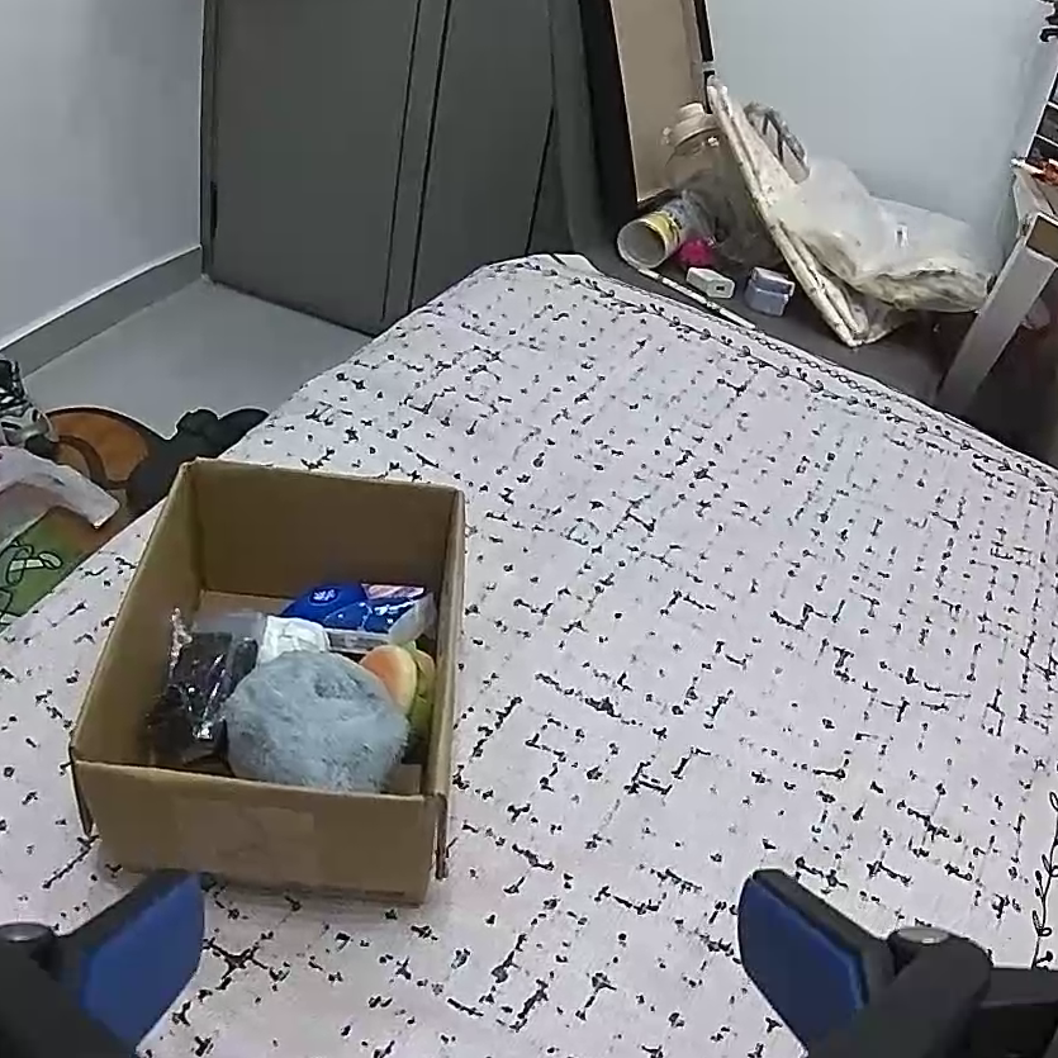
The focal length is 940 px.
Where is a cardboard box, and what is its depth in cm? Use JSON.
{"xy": [256, 826], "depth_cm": 36.7}
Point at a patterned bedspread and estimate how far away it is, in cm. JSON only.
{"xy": [739, 573], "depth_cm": 59.9}
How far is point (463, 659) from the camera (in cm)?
53.3
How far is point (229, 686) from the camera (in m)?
0.42
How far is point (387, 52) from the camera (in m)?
1.31
